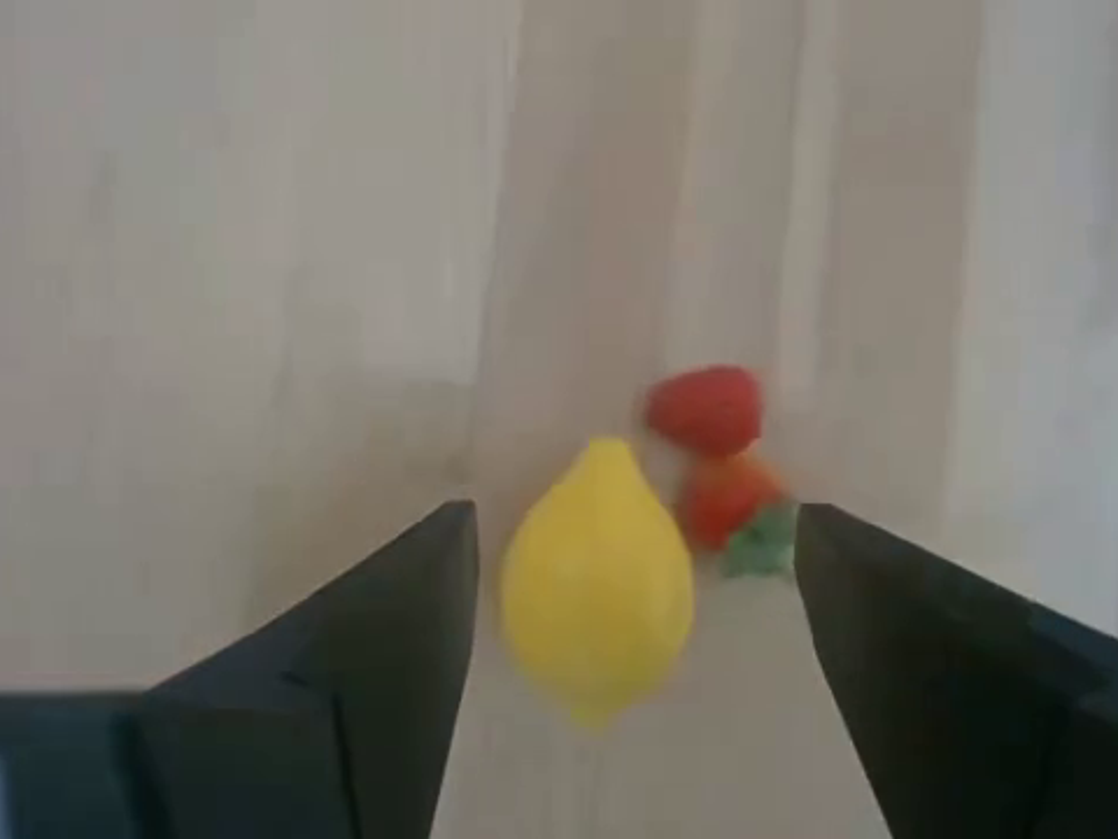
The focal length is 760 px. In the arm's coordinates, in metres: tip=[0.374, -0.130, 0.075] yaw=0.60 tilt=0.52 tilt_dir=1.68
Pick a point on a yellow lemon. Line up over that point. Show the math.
Yellow lemon: pixel (599, 581)
Going straight down, the gripper lands at: (559, 538)
Gap right in the picture ≈ 0.007 m
Gap up in the picture ≈ -0.007 m
Picture right, in the arm's axes = (cos(yaw), sin(yaw)) = (cos(0.60), sin(0.60)) = (0.825, 0.565)
Picture up, in the arm's axes = (-sin(yaw), cos(yaw)) = (-0.565, 0.825)
Move = gap right · picture right + gap up · picture up = 0.007 · (0.825, 0.565) + (-0.007) · (-0.565, 0.825) = (0.010, -0.002) m
Goal = tip + move = (0.374, -0.130) + (0.010, -0.002) = (0.384, -0.132) m
Length of the move = √(0.010² + (-0.002)²) = 0.010 m
Lined up to begin with (within 0.02 m)? 0.010 < 0.02, so yes
